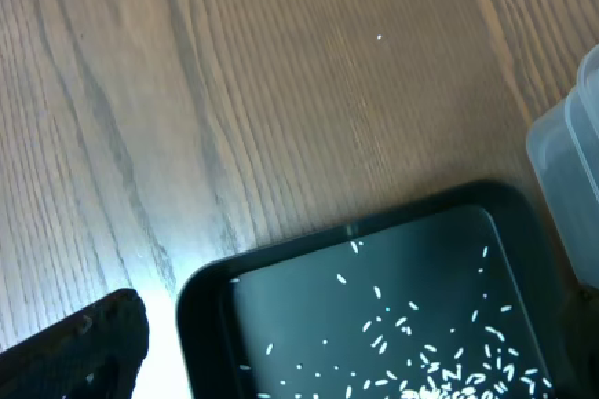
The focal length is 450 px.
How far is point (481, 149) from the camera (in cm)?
27.5
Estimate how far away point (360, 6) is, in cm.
29.2
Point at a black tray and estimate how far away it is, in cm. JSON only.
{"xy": [269, 297], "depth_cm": 25.7}
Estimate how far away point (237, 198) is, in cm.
27.0
